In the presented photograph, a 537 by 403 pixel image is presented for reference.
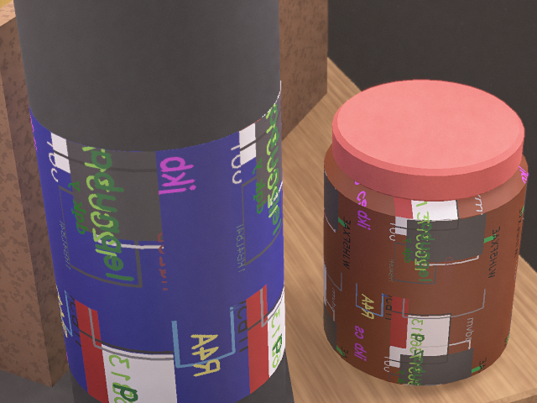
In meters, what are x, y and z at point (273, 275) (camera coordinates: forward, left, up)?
(0.432, -0.002, -0.028)

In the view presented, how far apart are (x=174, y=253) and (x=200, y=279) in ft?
0.049

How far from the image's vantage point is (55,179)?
396 mm

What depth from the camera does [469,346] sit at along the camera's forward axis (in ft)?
1.612

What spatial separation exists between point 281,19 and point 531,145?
1.367 ft

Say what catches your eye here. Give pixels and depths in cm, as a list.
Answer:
- jar [422, 230]: 45.5 cm

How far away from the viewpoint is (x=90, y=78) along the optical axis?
1.187 feet

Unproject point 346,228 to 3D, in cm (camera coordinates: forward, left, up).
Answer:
(47.5, -3.2, -1.1)

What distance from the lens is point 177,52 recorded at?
14.02 inches

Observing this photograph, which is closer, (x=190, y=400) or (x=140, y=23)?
(x=140, y=23)

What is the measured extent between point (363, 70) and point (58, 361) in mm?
852

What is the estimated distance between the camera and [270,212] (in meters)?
0.415

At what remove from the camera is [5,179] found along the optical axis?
0.455 metres

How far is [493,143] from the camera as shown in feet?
1.509

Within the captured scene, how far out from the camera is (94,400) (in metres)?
0.447

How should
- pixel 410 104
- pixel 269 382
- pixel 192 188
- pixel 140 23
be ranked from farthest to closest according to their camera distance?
pixel 410 104 > pixel 269 382 > pixel 192 188 > pixel 140 23

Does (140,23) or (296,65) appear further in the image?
(296,65)

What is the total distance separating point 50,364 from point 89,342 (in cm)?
8.3
